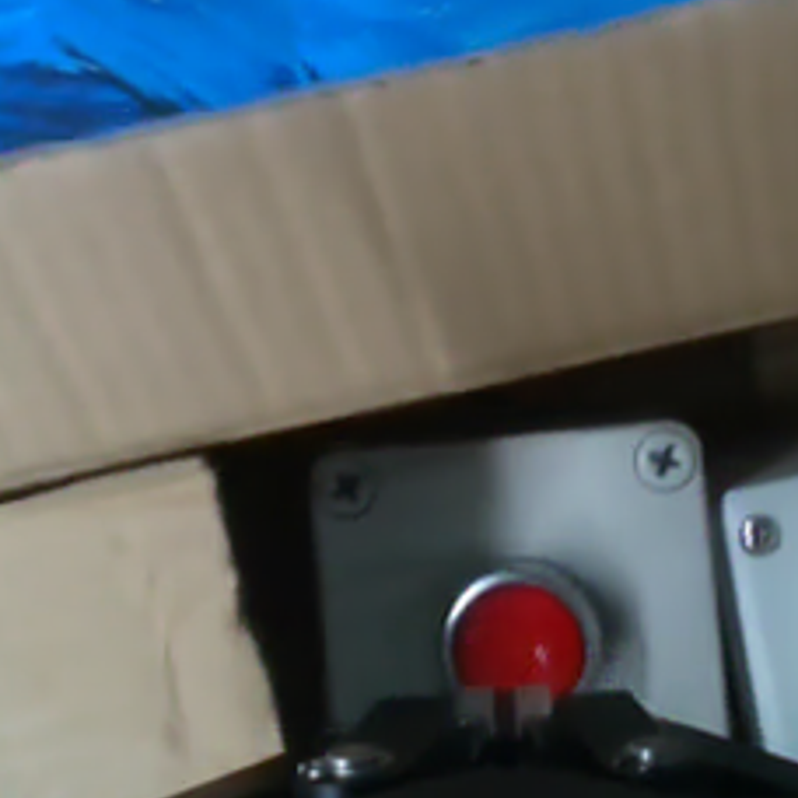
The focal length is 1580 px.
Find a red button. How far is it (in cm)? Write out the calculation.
Position in the image: (516, 631)
Opposite edges: (453, 632), (585, 642)
Size in the image = sqrt((585 - 453)**2 + (642 - 632)**2) = 132 px
Physical size ~ 2.4 cm
Distance = focal length * physical size / size in the image = 1580 * 2.4 / 132 = 28.7 cm
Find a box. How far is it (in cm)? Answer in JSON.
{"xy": [796, 201], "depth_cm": 22.6}
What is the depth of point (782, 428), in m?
0.35
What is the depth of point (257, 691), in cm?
24.1
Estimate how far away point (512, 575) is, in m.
0.28
